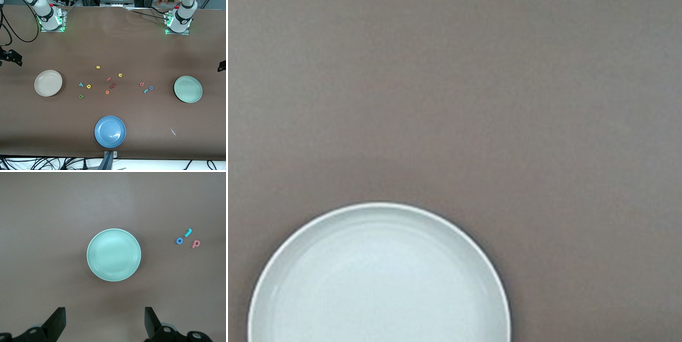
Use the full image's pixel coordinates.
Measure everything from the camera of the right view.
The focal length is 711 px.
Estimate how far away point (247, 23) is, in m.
0.532
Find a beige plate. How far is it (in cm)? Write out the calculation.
Position in the image: (377, 333)
Opposite edges: (247, 332), (510, 332)
Size in the image = 510 - 247 = 263 px
True size ≈ 19.9 cm
Distance = focal length · true size / size in the image = 711 · 19.9 / 263 = 53.8 cm
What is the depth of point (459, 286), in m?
0.547
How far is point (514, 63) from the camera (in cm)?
53.5
